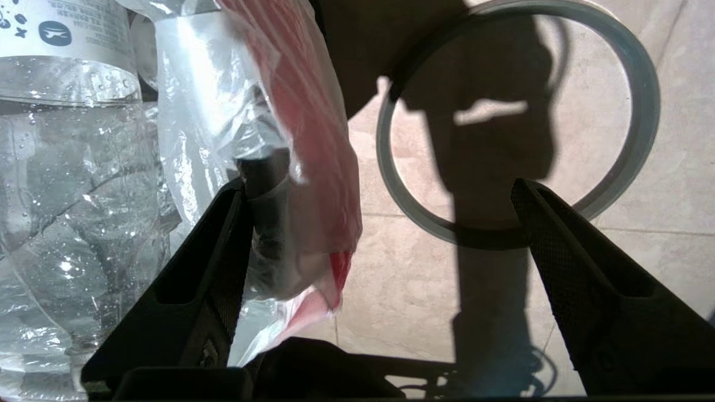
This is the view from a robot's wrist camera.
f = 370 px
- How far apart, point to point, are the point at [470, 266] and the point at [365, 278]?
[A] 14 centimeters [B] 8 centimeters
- [A] 14 centimeters
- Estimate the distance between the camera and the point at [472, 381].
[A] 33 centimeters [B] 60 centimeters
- [B] 60 centimeters
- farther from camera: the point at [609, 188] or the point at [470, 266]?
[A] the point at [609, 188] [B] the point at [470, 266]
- [B] the point at [470, 266]
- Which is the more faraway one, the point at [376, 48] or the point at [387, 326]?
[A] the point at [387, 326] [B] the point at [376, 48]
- [A] the point at [387, 326]
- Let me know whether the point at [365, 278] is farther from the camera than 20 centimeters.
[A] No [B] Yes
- [B] Yes
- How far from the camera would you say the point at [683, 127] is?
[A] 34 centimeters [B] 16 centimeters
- [A] 34 centimeters
